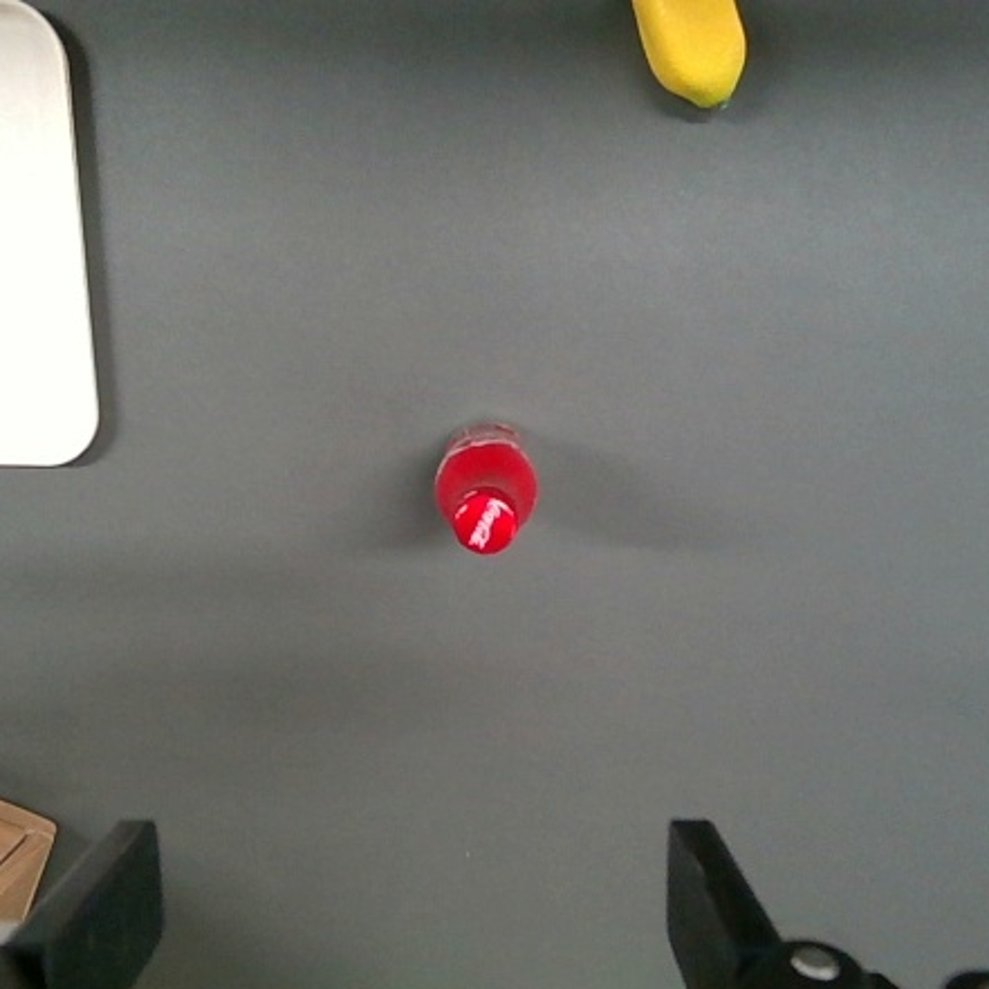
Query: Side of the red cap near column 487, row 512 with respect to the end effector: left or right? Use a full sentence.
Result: With the gripper as reference, the red cap near column 487, row 512 sits to the right.
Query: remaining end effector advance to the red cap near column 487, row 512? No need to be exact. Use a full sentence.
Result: Looking down the gripper's axis, the fingertips are behind the red cap near column 487, row 512 by 23 cm.
